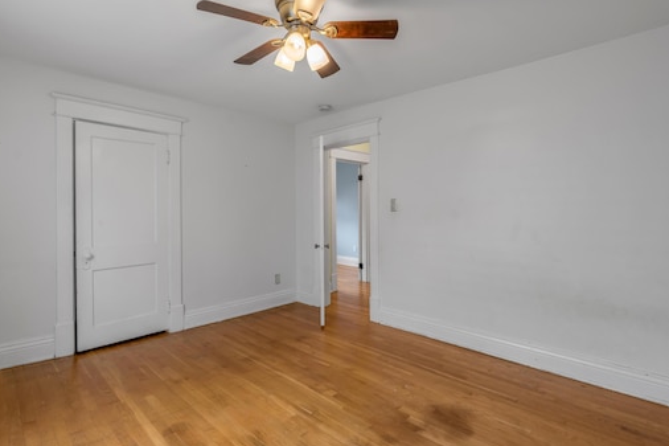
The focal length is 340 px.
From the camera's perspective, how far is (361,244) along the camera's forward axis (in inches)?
252

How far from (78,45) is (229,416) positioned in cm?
286

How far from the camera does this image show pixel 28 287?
288cm

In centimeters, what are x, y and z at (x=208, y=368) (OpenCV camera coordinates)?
(-105, 121, 284)

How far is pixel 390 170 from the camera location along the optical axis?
12.6 feet

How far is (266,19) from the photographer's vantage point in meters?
1.83

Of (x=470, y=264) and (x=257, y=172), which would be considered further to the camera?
(x=257, y=172)

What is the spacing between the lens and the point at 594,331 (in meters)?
2.65

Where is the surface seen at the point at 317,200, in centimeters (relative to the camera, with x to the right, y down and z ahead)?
(-23, -30, 463)

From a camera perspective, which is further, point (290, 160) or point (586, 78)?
point (290, 160)

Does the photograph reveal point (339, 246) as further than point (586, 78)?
Yes

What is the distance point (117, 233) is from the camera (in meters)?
3.35

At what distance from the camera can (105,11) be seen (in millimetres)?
2139

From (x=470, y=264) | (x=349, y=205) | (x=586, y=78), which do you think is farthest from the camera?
(x=349, y=205)

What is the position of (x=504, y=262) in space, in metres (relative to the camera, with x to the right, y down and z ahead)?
(1.51, 0.36, 3.10)

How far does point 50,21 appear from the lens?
225cm

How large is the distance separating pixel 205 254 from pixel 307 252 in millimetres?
1406

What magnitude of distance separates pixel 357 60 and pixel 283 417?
269 centimetres

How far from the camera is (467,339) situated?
3.28m

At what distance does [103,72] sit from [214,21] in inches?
59.0

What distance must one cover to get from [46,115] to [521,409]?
172 inches

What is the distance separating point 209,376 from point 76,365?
1.20m

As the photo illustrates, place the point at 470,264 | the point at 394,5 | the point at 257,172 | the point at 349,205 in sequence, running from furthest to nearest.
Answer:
the point at 349,205 > the point at 257,172 > the point at 470,264 > the point at 394,5
